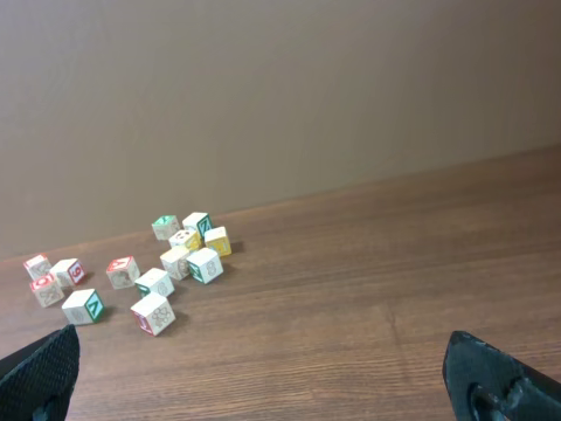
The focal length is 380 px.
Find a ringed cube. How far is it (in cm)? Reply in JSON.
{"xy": [82, 305], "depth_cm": 43.7}
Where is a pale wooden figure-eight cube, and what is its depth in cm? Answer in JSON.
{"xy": [123, 273], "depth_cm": 49.6}
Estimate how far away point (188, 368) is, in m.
0.349
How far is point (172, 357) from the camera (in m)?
0.367
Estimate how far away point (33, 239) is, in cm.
68.8
